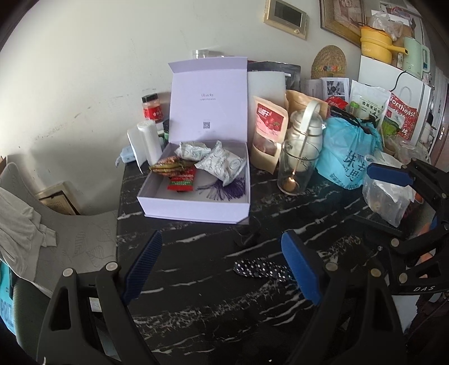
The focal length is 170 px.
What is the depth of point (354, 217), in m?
0.103
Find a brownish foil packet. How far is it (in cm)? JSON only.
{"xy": [166, 167], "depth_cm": 38.5}
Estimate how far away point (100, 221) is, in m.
0.674
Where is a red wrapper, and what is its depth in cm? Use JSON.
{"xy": [182, 182], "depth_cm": 39.8}
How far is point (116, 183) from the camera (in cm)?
73.7
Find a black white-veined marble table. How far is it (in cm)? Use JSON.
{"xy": [196, 308], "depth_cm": 21.7}
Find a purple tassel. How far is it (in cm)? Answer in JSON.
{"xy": [227, 189], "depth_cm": 40.8}
